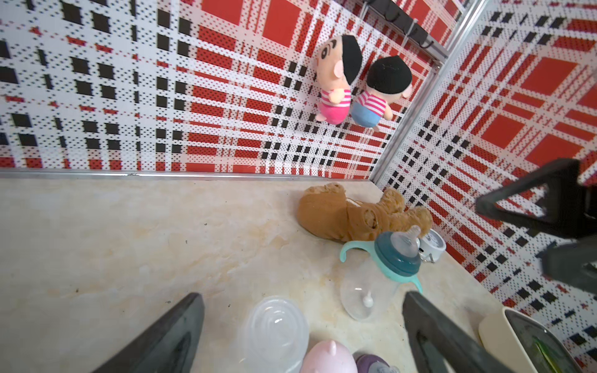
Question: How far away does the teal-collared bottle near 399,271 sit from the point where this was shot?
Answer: 284 mm

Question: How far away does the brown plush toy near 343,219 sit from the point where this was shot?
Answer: 438 mm

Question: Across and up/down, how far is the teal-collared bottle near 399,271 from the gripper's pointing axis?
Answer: Right by 132 mm / down by 138 mm

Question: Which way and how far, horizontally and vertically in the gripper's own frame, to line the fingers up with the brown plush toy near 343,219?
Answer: Right by 87 mm / down by 171 mm

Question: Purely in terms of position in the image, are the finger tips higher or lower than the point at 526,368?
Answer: Higher

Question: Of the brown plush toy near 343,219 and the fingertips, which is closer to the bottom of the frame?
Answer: The fingertips

